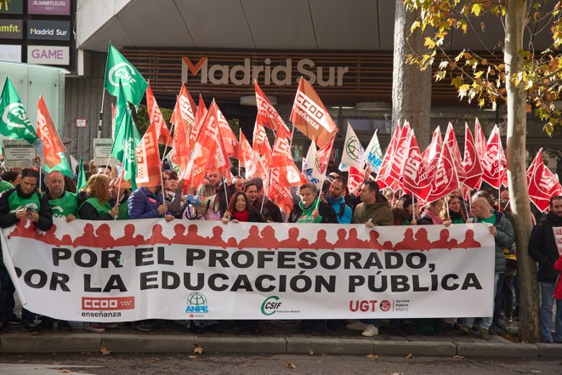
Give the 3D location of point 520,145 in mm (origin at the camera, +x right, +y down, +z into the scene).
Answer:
(2829, -492, 10766)

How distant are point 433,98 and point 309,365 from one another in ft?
43.0

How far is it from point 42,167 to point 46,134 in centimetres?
77

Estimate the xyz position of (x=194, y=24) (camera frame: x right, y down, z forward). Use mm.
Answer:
(-1920, -3614, 20170)

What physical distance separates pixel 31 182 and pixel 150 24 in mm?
11376

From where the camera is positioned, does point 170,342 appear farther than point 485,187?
No

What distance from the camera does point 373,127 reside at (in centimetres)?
2158

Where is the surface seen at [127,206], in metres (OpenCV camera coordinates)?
(-1.74, 0.21, 10.38)

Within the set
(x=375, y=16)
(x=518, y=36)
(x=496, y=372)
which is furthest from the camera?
(x=375, y=16)

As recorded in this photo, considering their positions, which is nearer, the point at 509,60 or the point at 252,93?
the point at 509,60

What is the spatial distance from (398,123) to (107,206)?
14.8ft

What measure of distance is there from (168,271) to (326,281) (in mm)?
1762

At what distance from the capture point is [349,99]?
2142 centimetres

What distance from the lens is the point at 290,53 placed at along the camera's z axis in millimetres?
20928

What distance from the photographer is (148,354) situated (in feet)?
30.4

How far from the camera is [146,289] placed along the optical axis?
9.78m

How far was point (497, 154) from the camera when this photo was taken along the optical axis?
12688 mm

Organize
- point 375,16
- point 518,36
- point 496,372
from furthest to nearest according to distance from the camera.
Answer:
1. point 375,16
2. point 518,36
3. point 496,372

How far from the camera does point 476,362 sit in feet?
31.0

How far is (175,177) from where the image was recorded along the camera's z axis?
1159 centimetres

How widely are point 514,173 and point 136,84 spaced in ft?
15.4

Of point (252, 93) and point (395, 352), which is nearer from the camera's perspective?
point (395, 352)

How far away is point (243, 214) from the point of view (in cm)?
1034
